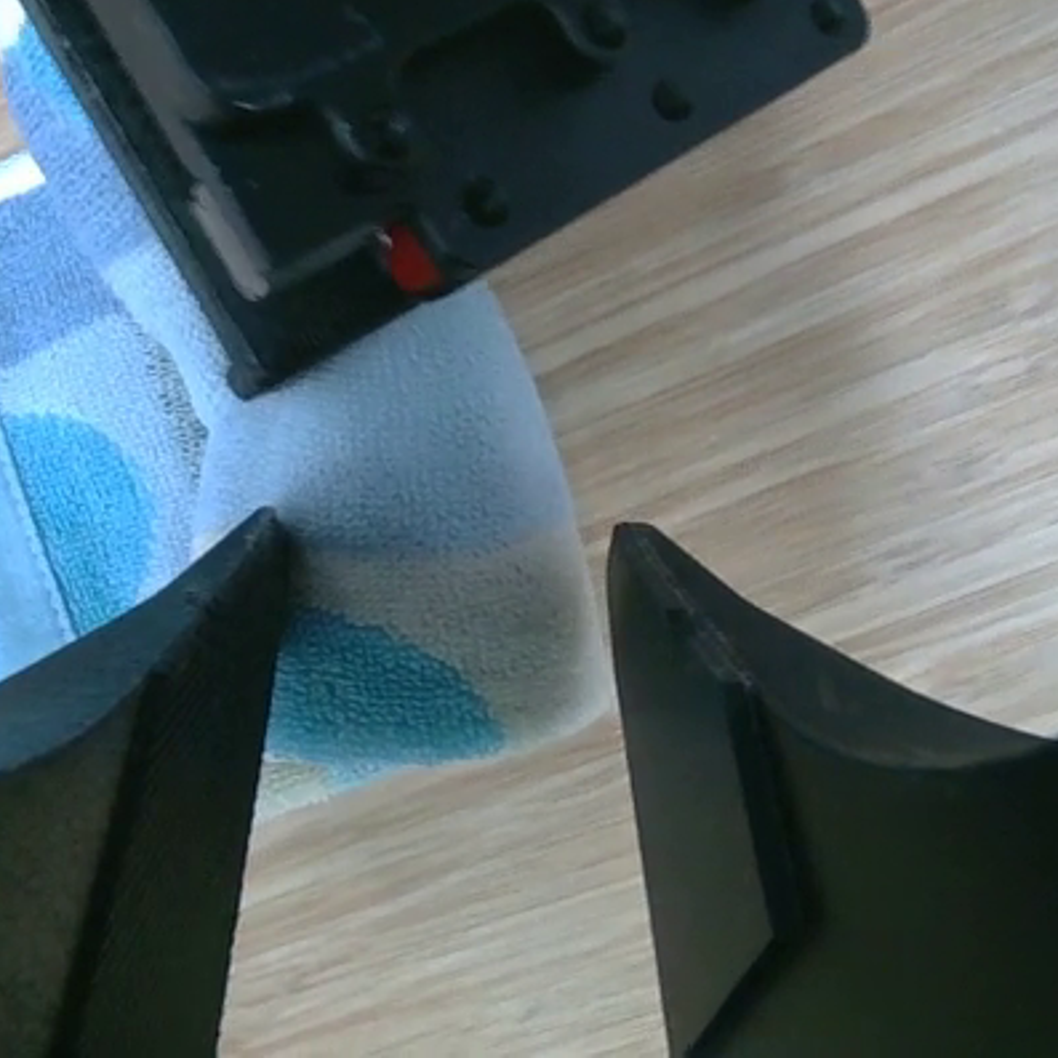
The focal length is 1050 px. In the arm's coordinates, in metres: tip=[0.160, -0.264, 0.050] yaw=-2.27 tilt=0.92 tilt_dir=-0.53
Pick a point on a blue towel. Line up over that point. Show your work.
Blue towel: pixel (89, 446)
Going straight down, the gripper lands at: (456, 552)
Offset right in the picture ≈ -0.068 m
Offset up in the picture ≈ 0.015 m
Picture right, in the arm's axes = (cos(yaw), sin(yaw)) = (cos(-2.27), sin(-2.27)) = (-0.644, -0.765)
Picture up, in the arm's axes = (-sin(yaw), cos(yaw)) = (0.765, -0.644)
Move = offset right × picture right + offset up × picture up = -0.068 × (-0.644, -0.765) + 0.015 × (0.765, -0.644) = (0.055, 0.042) m
New position = tip + move = (0.160, -0.264) + (0.055, 0.042) = (0.215, -0.222) m
Distance to move = √(0.055² + 0.042²) = 0.069 m
Lined up already (within 0.02 m)? 0.069 ≥ 0.02, so no
